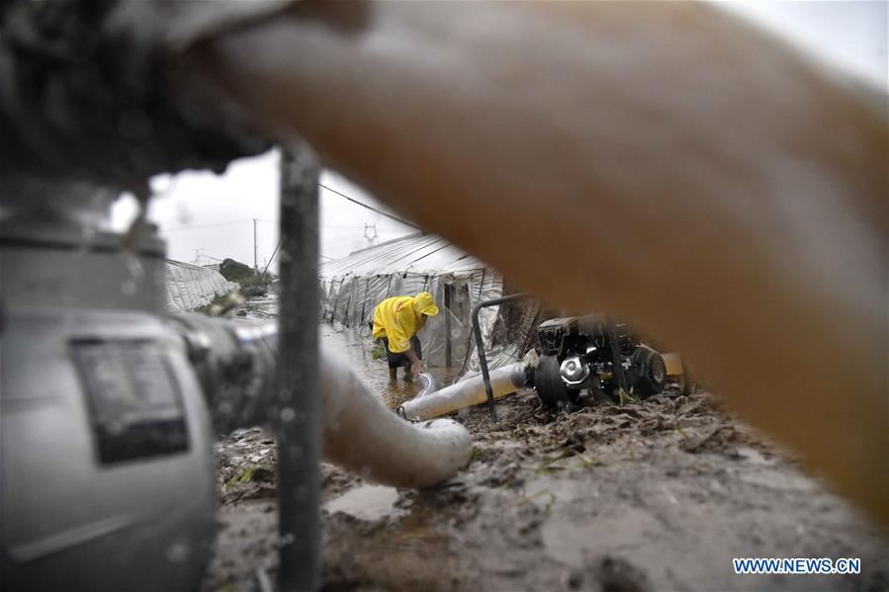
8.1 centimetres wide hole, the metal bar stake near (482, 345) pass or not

Yes

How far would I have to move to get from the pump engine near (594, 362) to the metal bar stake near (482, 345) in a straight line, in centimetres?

58.5

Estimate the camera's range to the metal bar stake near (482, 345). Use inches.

164.0

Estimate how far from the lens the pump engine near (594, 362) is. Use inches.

160.9

